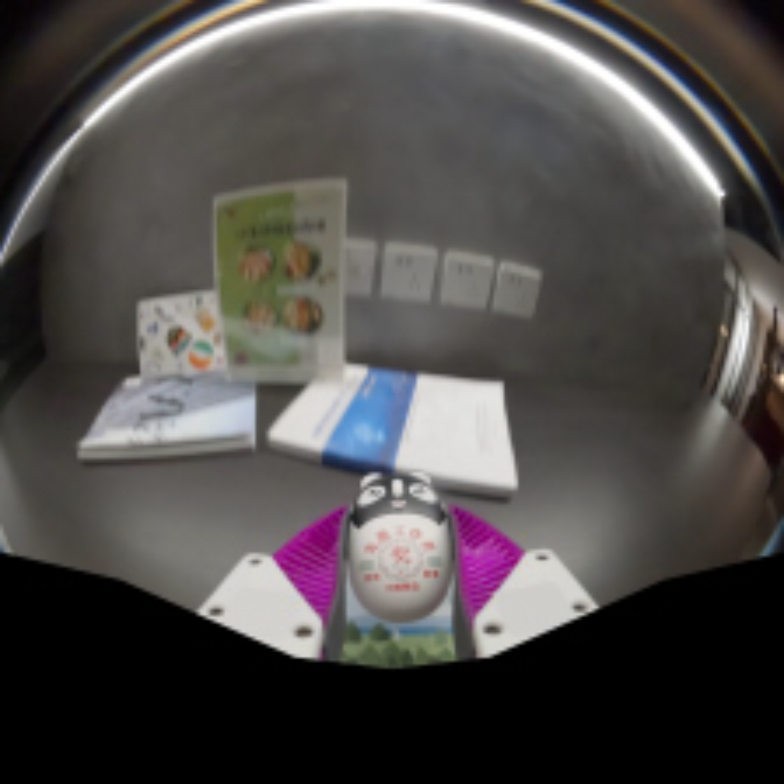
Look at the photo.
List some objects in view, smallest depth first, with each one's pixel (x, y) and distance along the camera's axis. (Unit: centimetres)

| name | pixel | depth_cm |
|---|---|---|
| grey white book | [145, 418] | 34.4 |
| green menu sign | [281, 250] | 39.1 |
| white blue book | [456, 432] | 39.6 |
| white patterned card | [176, 334] | 46.3 |
| white wall socket | [358, 253] | 47.0 |
| white wall socket | [407, 271] | 48.8 |
| white wall socket | [467, 278] | 49.9 |
| white wall socket | [519, 285] | 50.5 |

